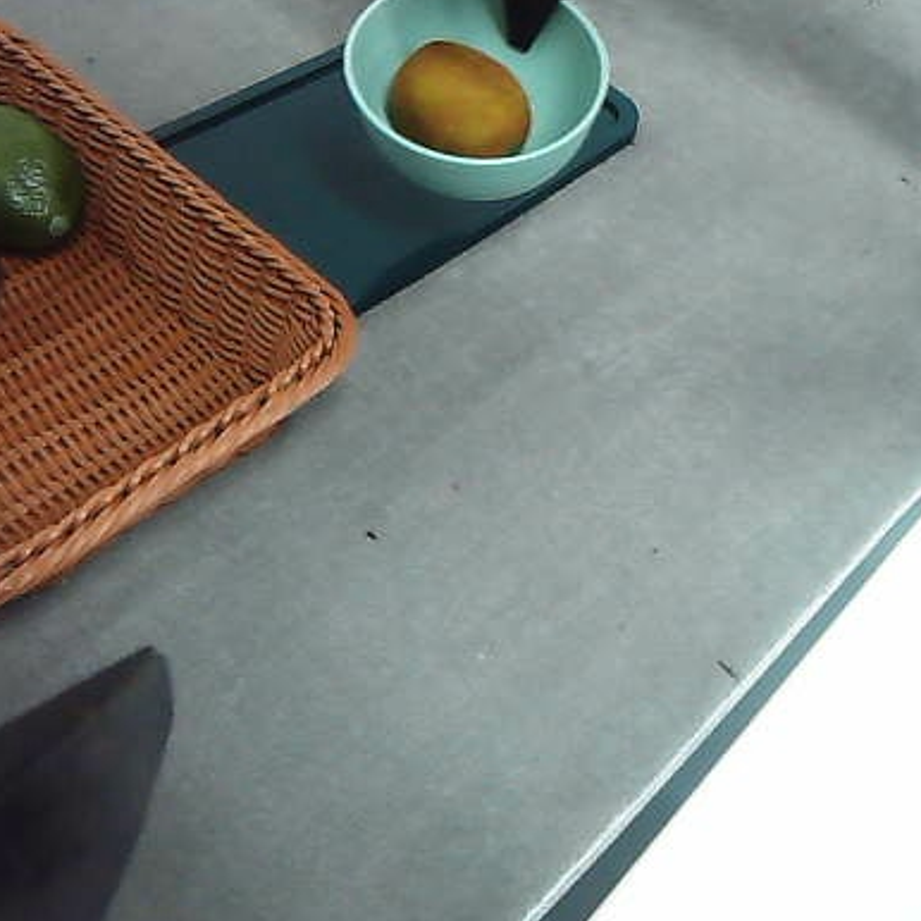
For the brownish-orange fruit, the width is 7cm.
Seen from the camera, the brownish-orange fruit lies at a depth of 55cm.
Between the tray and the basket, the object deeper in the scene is the tray.
